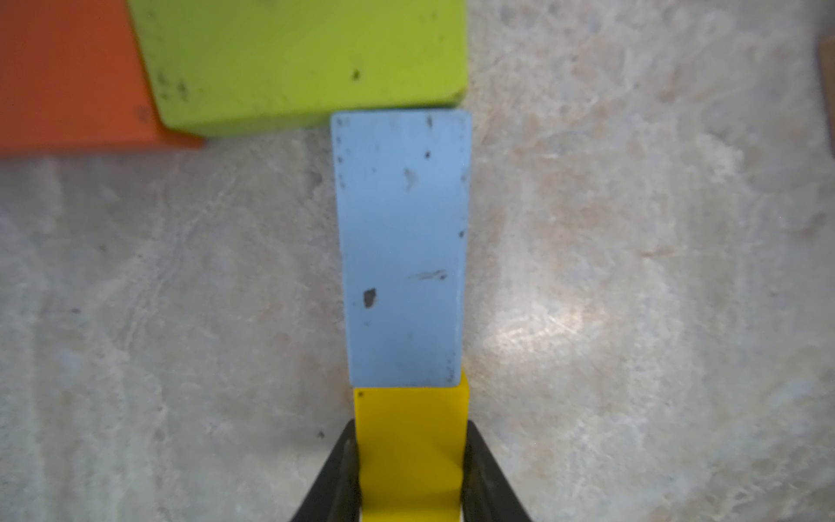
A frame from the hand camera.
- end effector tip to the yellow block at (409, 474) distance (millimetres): 14
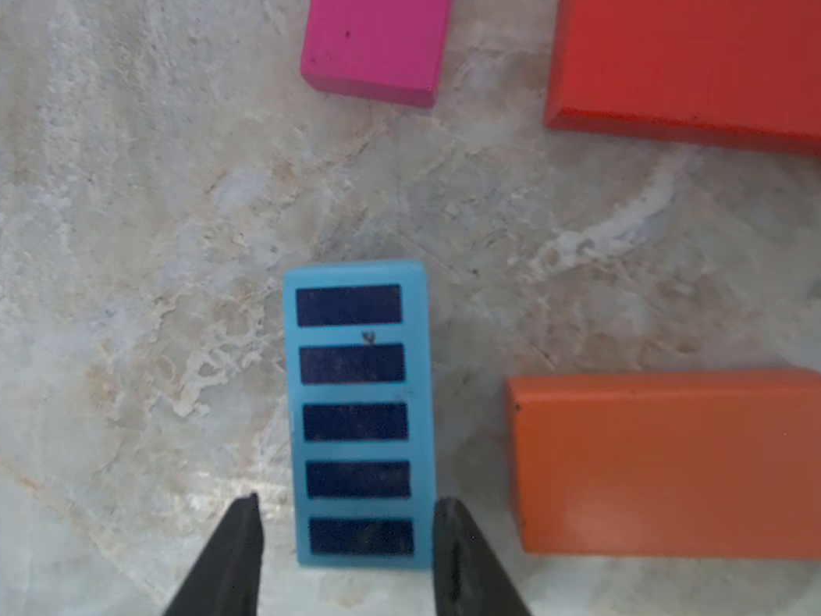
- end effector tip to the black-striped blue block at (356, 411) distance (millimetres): 20
